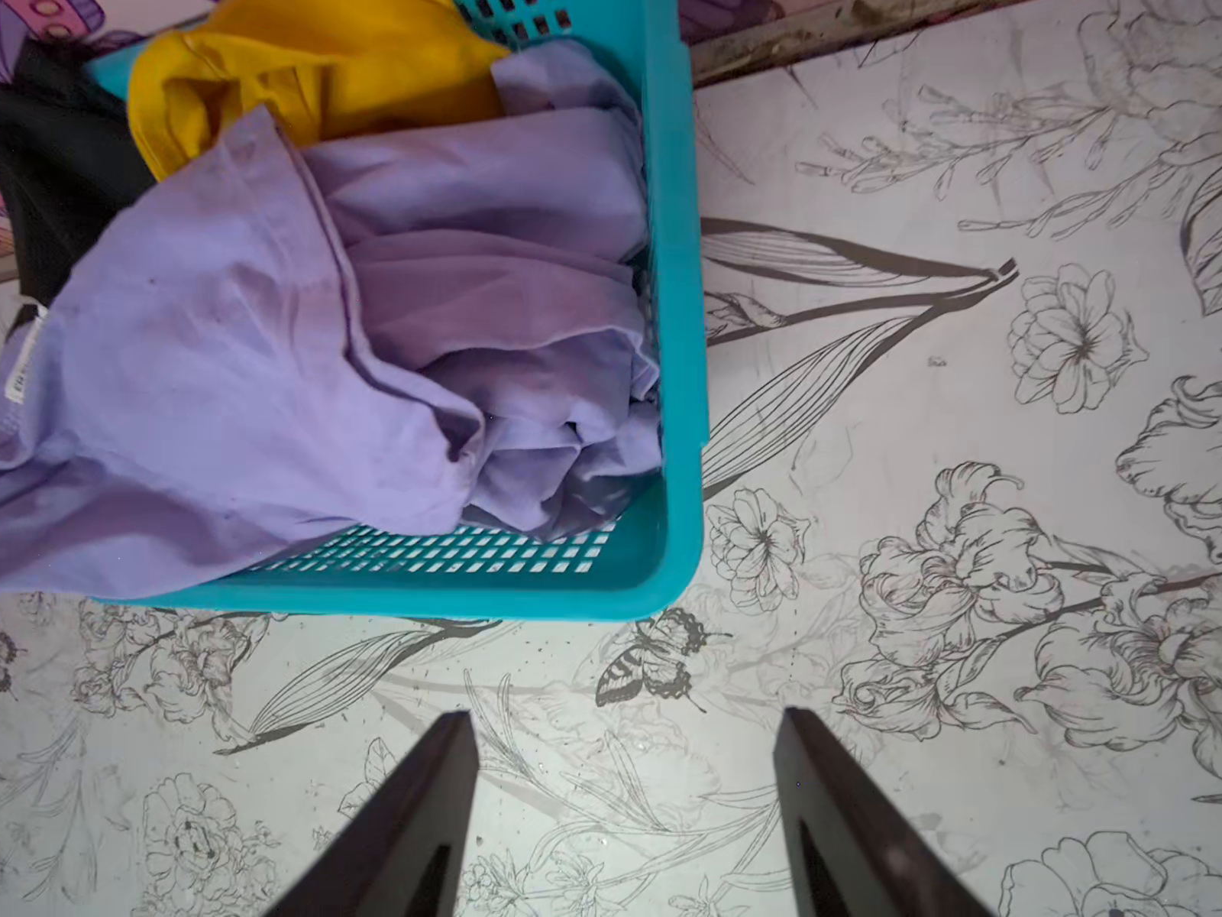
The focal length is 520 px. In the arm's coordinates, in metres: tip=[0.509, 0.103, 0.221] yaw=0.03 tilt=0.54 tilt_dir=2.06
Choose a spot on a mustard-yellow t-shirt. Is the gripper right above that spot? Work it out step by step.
Mustard-yellow t-shirt: pixel (349, 68)
Where the gripper would land: (721, 553)
Offset right in the image ≈ -0.140 m
Offset up in the image ≈ 0.199 m
Image right, in the arm's axes = (cos(yaw), sin(yaw)) = (cos(0.03), sin(0.03)) = (1.000, 0.030)
Image up, in the arm's axes = (-sin(yaw), cos(yaw)) = (-0.030, 1.000)
Move = offset right · image right + offset up · image up = -0.140 · (1.000, 0.030) + 0.199 · (-0.030, 1.000) = (-0.146, 0.195) m
New position = tip + move = (0.509, 0.103) + (-0.146, 0.195) = (0.363, 0.298) m
Distance to move = √((-0.146)² + 0.195²) = 0.244 m
Lined up (within 0.02 m)? 0.244 ≥ 0.02, so no
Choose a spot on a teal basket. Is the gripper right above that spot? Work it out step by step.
Teal basket: pixel (609, 575)
Where the gripper would land: (721, 553)
Offset right in the image ≈ -0.037 m
Offset up in the image ≈ 0.005 m (measured parallel to the ground, though from here the point appears below the landing spot)
Image right, in the arm's axes = (cos(yaw), sin(yaw)) = (cos(0.03), sin(0.03)) = (1.000, 0.030)
Image up, in the arm's axes = (-sin(yaw), cos(yaw)) = (-0.030, 1.000)
Move = offset right · image right + offset up · image up = -0.037 · (1.000, 0.030) + 0.005 · (-0.030, 1.000) = (-0.037, 0.004) m
New position = tip + move = (0.509, 0.103) + (-0.037, 0.004) = (0.472, 0.107) m
Distance to move = √((-0.037)² + 0.004²) = 0.037 m
Lined up (within 0.02 m)? 0.037 ≥ 0.02, so no
